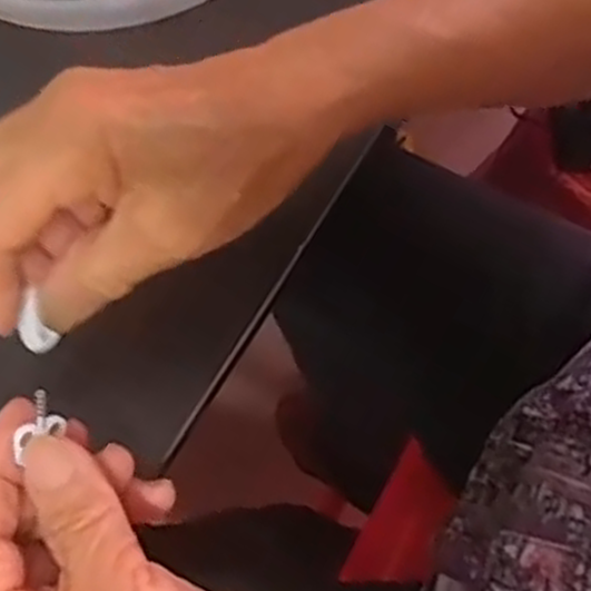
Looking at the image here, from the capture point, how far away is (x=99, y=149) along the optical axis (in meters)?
0.234

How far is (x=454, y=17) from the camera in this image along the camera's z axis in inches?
10.92

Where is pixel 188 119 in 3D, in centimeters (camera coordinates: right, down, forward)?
(-3.0, -5.0, 24.2)

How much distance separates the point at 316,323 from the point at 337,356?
0.108 feet

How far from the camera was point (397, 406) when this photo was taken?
25.42 inches

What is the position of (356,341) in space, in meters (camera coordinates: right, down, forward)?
(0.040, 0.029, 0.611)

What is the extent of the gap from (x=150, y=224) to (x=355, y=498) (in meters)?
0.617

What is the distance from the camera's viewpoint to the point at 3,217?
0.795ft

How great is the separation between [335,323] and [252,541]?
251 millimetres

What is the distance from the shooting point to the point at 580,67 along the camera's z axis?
0.317 metres

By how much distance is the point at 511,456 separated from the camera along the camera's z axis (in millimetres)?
442

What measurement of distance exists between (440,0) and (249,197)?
0.310 feet

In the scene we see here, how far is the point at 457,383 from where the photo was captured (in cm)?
59.7

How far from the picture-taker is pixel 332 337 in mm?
618

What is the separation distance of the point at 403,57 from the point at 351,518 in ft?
2.118

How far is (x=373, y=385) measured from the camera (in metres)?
0.637

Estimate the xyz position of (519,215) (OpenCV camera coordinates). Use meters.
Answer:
(0.140, -0.053, 0.567)
